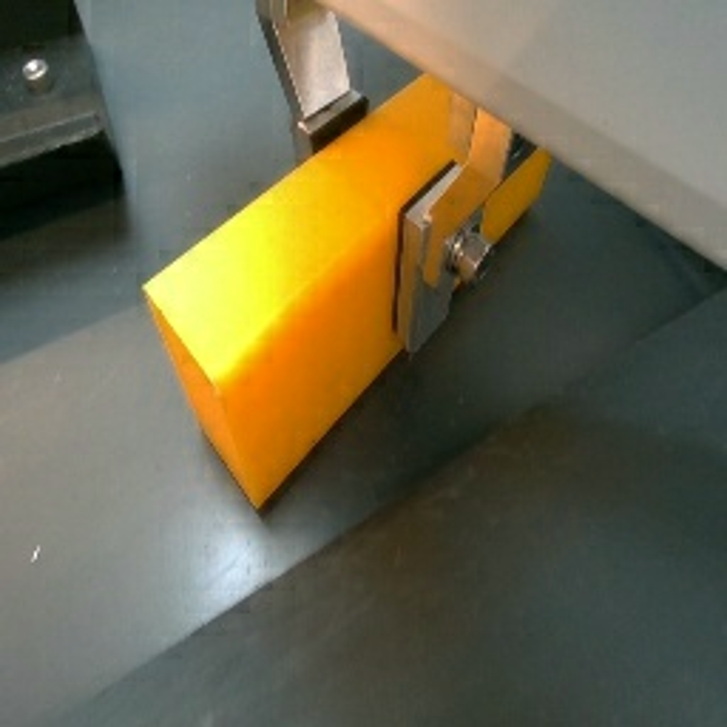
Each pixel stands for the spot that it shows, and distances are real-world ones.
Prompt: How far do you reckon pixel x=381, y=572 is from pixel x=552, y=682?
Response: 43mm

Prompt: Along the viewing direction, how far away is pixel x=552, y=682?
Response: 75mm

Prompt: Quick sanity check: pixel x=495, y=569 more than 200mm out from the camera? Answer yes or no.
Response: no

Prompt: Give me the range from the camera to pixel x=725, y=319.
Response: 154mm

Prompt: Pixel x=387, y=617: more than 60mm from the lens or not? Answer yes or no.
Response: yes

Prompt: Guess how far pixel x=262, y=171 is from the lens.
Response: 192mm

Prompt: Would you say pixel x=381, y=572 sits under 47mm away from the camera? Answer yes or no.
Response: no

Prompt: Give me the depth of pixel x=464, y=404.
Response: 153mm

